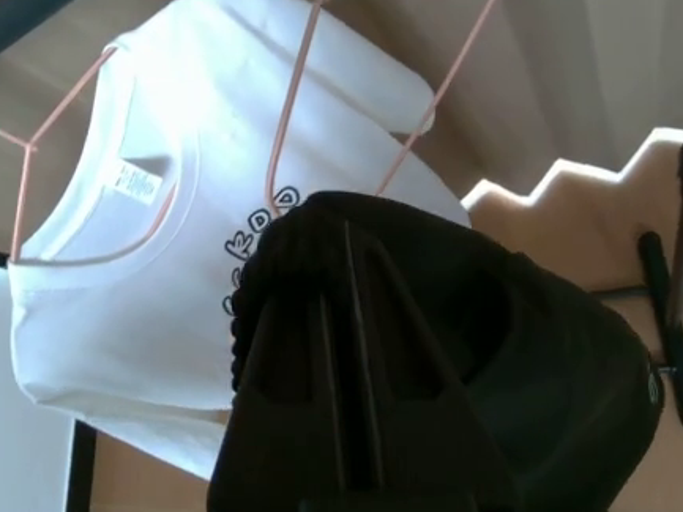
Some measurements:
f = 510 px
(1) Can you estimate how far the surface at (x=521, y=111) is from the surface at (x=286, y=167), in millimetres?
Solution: 618
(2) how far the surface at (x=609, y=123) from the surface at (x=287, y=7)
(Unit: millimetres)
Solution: 759
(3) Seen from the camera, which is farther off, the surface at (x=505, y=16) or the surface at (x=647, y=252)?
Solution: surface at (x=647, y=252)
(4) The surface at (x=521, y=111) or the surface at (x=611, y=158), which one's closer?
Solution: surface at (x=521, y=111)
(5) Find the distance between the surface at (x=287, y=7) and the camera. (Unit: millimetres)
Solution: 549
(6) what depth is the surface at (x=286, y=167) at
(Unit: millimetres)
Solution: 556
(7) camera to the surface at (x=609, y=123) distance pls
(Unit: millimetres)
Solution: 1046
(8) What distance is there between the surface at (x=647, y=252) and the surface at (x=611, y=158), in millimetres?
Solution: 218
